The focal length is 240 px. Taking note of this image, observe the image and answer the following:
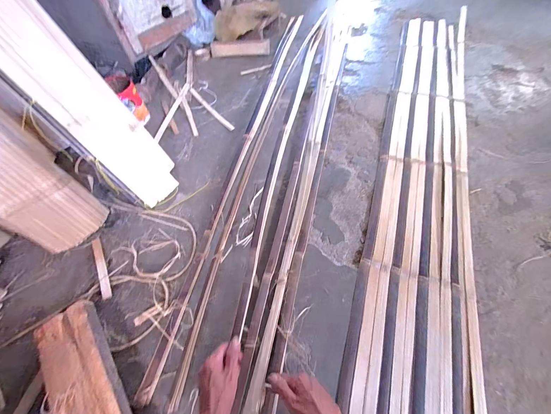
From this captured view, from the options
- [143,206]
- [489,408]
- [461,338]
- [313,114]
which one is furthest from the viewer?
[313,114]

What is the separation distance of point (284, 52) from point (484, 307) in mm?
1348

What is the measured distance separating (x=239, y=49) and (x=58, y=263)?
1232mm

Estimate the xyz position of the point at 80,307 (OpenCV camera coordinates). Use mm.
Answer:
(-469, 242, 577)

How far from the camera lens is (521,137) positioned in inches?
35.13

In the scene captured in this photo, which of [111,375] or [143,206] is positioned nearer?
[111,375]

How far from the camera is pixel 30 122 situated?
606 millimetres

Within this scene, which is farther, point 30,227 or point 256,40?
point 256,40

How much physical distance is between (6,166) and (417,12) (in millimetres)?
2007

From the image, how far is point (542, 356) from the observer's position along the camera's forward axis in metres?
0.532

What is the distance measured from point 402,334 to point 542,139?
91.1cm

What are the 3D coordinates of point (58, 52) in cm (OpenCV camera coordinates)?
(-56.1, -39.7, 61.9)

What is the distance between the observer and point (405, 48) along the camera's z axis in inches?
49.67

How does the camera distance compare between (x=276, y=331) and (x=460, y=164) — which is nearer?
(x=276, y=331)

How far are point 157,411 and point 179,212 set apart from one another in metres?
0.498

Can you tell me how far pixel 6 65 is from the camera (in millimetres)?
543

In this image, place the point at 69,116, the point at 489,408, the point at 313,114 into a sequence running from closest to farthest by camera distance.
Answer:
the point at 489,408 → the point at 69,116 → the point at 313,114

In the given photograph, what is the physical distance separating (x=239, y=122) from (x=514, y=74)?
1260 millimetres

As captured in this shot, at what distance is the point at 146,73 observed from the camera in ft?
3.759

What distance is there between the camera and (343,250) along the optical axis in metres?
0.691

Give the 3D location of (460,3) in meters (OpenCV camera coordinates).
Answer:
(1.118, -1.231, 1.453)

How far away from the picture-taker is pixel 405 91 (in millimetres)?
1065

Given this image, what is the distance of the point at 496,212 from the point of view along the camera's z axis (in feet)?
2.398
